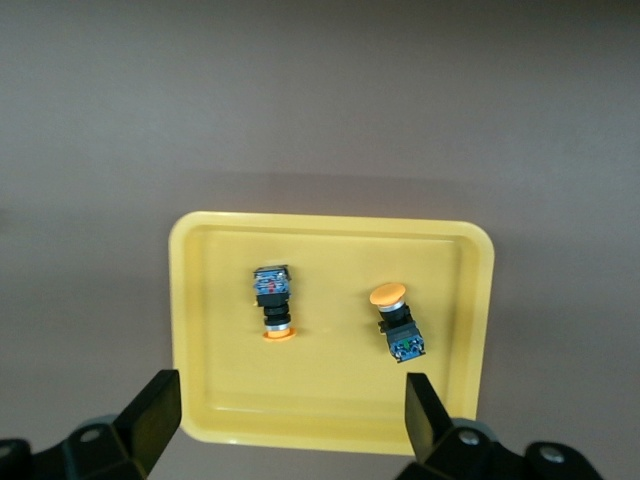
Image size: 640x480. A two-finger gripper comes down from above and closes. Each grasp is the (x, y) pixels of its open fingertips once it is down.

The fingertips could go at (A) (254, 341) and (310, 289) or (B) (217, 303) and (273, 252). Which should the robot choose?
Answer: A

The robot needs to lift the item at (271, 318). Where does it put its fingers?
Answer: [[253, 300], [301, 296]]

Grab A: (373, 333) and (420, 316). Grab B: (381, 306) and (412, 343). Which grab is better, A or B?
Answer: A

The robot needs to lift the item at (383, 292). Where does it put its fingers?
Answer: [[368, 327], [420, 310]]

